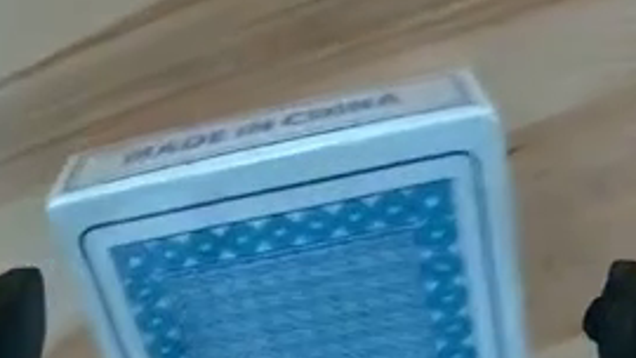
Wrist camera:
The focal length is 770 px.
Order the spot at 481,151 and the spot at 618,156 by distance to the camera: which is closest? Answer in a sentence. The closer one is the spot at 481,151.
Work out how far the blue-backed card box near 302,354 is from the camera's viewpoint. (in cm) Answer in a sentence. It's roughly 12.3cm from the lens.
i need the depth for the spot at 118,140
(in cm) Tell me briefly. Somewhere near 12.5cm.
